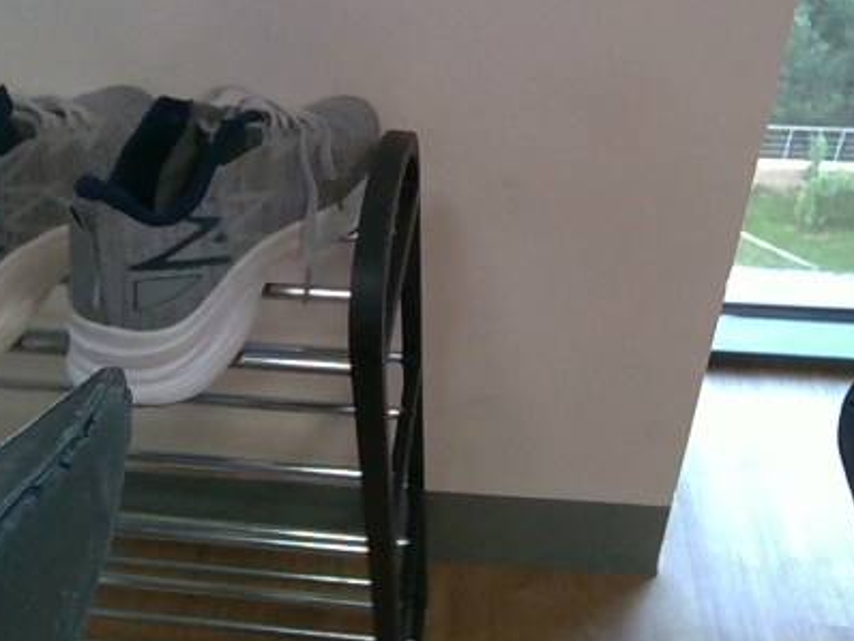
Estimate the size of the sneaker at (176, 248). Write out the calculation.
True span ≈ 18.1 cm
Edge pixels: (69, 367), (302, 110)
Span in pixels = √((302 - 69)² + (367 - 110)²) = 347 px
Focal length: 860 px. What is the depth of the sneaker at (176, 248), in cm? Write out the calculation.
Distance from the camera = focal length × true span / span in pixels = 860 × 18.1 / 347 = 44.9 cm
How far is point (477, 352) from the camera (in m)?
0.701
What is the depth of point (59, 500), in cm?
8.1
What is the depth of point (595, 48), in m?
0.555
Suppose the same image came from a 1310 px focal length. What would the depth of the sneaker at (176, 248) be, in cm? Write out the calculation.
Distance from the camera = focal length × true span / span in pixels = 1310 × 18.1 / 347 = 68.3 cm
